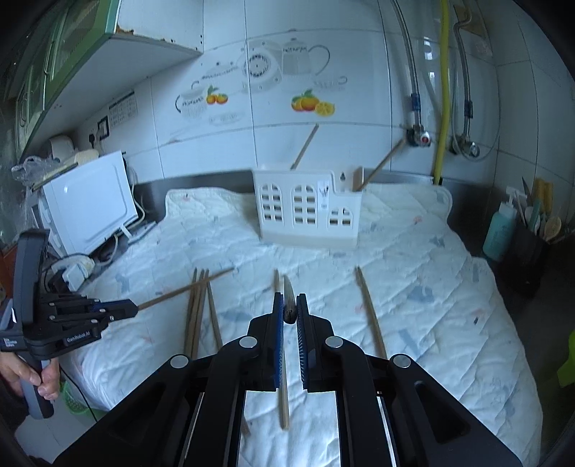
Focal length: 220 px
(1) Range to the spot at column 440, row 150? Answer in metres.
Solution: Close to 0.390 metres.
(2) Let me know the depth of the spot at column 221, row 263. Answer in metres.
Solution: About 0.378 metres.
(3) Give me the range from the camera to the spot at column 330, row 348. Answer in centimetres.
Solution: Around 7.4 centimetres.
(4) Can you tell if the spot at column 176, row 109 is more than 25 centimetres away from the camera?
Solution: yes
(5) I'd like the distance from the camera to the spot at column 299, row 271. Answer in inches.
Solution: That's 13.6 inches.
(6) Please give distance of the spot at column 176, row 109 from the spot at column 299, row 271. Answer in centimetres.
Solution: Just about 55.7 centimetres.
